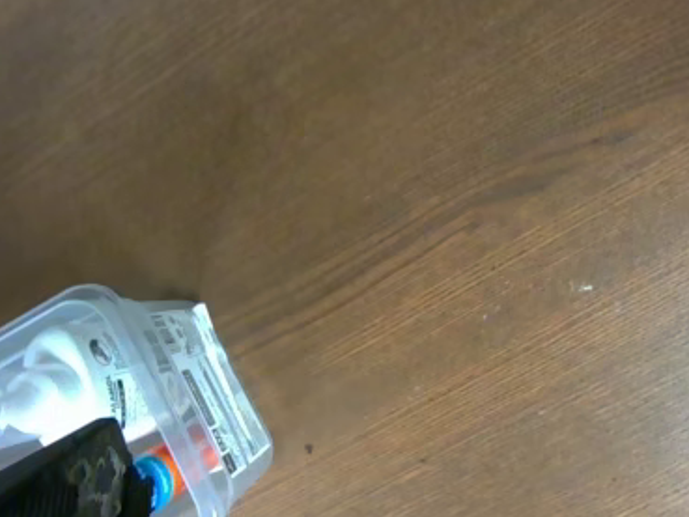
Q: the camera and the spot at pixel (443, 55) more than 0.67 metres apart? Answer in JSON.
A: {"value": false}
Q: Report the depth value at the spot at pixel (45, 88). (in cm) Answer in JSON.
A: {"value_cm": 40.9}
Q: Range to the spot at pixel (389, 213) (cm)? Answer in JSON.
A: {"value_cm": 34.9}
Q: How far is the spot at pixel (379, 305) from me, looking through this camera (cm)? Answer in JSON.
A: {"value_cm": 35.1}
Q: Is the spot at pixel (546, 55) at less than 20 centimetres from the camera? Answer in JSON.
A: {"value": false}
